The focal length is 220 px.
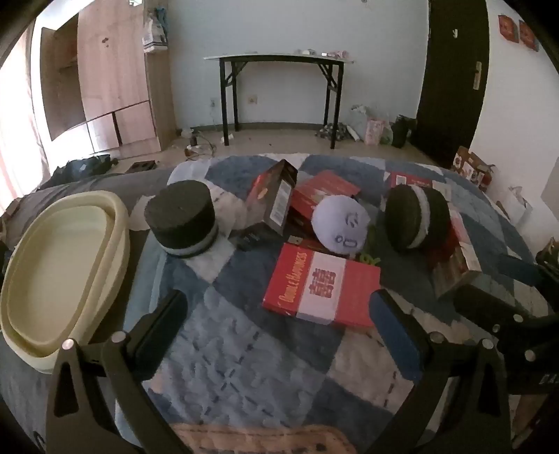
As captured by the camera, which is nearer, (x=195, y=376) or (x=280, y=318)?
(x=195, y=376)

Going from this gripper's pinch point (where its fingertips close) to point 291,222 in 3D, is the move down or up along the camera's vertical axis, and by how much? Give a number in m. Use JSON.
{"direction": "up", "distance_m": 0.045}

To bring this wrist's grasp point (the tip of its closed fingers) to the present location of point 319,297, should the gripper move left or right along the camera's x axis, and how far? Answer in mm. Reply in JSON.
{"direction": "right", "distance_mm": 34}

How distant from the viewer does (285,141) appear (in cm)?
159.4

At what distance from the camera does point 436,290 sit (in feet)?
0.579

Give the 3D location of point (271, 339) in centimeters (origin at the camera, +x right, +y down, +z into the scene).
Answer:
(-0.4, 8.8, 16.3)

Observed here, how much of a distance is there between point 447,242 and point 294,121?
1933mm

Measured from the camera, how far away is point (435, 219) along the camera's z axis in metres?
0.172

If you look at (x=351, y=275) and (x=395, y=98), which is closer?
(x=351, y=275)

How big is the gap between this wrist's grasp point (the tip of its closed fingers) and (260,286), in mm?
72

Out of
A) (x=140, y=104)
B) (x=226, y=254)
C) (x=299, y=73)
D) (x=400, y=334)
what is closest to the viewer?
(x=400, y=334)

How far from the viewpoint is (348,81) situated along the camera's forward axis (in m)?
1.491

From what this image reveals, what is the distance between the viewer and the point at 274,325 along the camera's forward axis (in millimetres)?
172

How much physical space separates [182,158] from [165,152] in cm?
23.5

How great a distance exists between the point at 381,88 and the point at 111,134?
2409 mm

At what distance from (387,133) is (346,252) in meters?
1.967

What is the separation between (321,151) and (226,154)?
687mm

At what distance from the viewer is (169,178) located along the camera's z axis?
1.016 ft

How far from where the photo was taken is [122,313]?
0.169m

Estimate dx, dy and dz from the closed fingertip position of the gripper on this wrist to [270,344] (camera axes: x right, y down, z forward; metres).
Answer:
(-0.005, 0.057, 0.029)

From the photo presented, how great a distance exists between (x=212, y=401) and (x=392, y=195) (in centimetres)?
26.2

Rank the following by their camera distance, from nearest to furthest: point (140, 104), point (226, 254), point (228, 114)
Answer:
1. point (226, 254)
2. point (140, 104)
3. point (228, 114)

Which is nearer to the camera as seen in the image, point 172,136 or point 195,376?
point 195,376

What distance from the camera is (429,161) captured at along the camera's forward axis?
1594 mm

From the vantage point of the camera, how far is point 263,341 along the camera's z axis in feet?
0.532

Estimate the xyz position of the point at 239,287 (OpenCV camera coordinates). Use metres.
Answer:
(-0.034, 0.052, 0.198)

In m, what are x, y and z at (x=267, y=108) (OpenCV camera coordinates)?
(-0.081, -1.100, 1.707)
